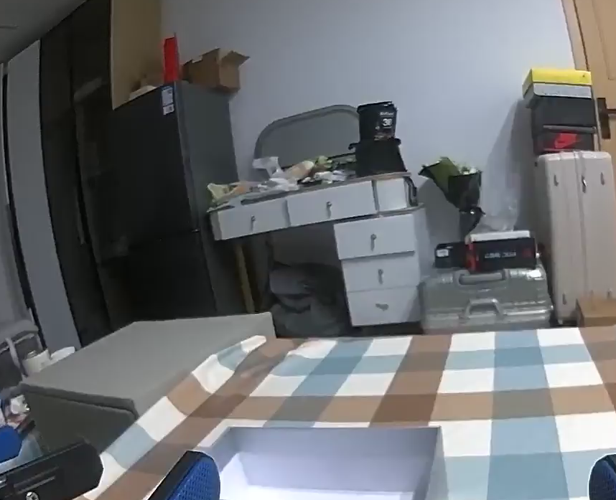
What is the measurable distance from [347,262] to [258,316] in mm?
1105

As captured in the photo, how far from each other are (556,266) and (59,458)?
169.5cm

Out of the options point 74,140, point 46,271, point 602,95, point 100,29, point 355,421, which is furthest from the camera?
point 46,271

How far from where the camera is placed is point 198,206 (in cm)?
213.3

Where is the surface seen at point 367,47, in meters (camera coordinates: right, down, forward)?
(0.253, -1.063, 2.129)

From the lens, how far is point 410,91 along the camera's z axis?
6.836 ft

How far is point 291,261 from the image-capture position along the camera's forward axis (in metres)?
2.399

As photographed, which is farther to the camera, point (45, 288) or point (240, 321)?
point (45, 288)

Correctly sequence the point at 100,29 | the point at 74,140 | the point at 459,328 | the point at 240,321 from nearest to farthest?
the point at 240,321
the point at 459,328
the point at 100,29
the point at 74,140

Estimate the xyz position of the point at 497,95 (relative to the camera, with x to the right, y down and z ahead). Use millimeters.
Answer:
(865, -784, 1923)

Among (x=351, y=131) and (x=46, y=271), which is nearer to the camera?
(x=351, y=131)

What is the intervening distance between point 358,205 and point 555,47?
1268 mm

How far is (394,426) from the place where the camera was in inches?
16.20

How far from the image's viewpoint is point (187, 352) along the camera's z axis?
2.166ft

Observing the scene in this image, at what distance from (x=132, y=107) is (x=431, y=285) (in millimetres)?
1765

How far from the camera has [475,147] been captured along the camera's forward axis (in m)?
2.008

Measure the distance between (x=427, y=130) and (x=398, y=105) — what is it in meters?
0.198

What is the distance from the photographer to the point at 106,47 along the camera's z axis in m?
2.234

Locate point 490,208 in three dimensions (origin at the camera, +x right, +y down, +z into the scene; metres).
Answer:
(0.870, -0.222, 2.024)

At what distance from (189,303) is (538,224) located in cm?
170.9

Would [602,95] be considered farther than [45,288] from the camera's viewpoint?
No

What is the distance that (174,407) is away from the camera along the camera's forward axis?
1.766 ft

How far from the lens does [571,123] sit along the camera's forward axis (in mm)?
1493
